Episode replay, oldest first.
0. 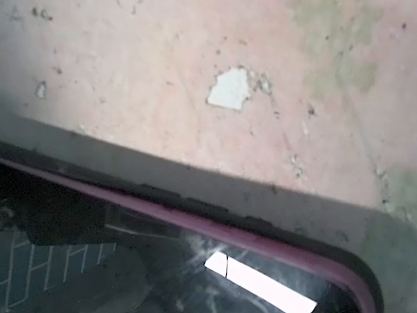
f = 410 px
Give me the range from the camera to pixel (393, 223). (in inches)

3.6

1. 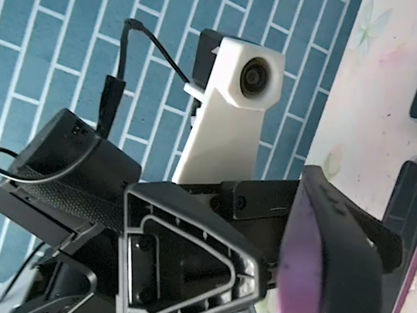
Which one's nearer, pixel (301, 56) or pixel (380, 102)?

pixel (380, 102)

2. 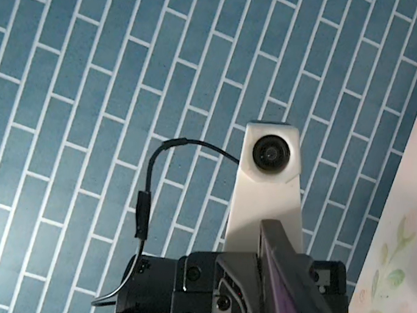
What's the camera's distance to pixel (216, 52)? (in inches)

28.2

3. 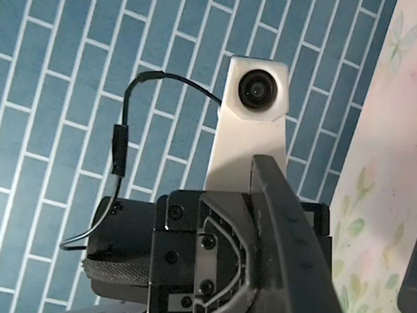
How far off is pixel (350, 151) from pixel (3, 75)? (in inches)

21.7

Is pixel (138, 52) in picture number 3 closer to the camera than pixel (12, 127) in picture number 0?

No.

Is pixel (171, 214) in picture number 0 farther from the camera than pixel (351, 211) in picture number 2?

No.

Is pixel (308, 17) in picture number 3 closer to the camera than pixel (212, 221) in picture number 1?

No.

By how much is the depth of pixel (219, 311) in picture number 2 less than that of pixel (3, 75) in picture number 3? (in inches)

20.3

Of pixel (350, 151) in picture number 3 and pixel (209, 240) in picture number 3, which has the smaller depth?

pixel (209, 240) in picture number 3

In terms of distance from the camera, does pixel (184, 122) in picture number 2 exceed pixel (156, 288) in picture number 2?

Yes.

